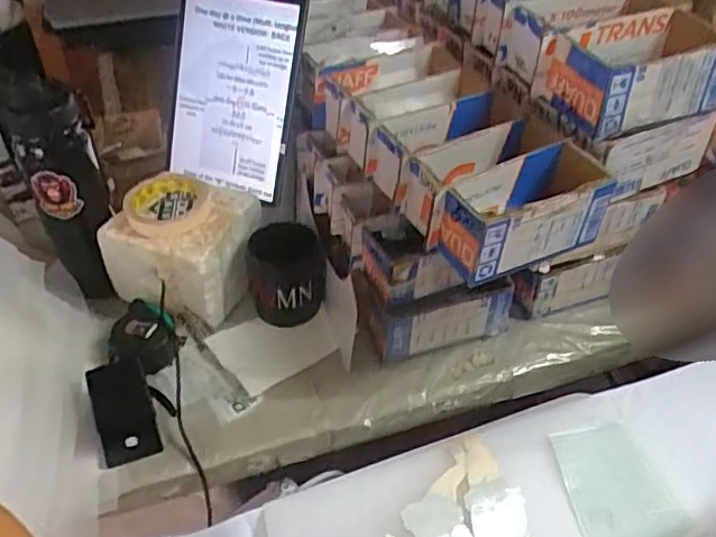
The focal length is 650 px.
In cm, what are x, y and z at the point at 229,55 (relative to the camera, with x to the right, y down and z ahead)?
(-16.7, -27.6, 83.9)

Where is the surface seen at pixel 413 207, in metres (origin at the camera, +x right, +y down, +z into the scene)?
(0.055, -0.060, 0.639)

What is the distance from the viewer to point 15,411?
24.36 inches

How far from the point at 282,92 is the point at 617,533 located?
55.1cm

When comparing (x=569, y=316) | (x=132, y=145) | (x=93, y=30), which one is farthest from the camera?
(x=93, y=30)

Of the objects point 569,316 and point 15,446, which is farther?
point 569,316

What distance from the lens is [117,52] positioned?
1.564 meters

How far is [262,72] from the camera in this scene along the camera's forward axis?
2.489 ft

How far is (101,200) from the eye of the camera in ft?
2.419

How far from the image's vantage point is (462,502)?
45.3cm

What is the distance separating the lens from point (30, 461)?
1.989 ft

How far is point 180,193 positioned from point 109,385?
0.240 m

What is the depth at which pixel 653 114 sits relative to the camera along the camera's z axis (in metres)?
0.642

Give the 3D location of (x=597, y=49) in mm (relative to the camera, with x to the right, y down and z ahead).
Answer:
(247, -225, 666)

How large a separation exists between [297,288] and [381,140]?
0.196 metres

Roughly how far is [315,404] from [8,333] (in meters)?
0.316

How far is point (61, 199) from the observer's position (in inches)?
27.85

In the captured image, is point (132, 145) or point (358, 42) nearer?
point (358, 42)

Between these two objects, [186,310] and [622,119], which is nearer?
[622,119]

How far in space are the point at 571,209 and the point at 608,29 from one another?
0.689 feet

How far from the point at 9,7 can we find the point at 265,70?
194.9 centimetres

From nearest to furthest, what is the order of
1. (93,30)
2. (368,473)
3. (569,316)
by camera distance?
(368,473)
(569,316)
(93,30)

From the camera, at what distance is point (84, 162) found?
0.734m
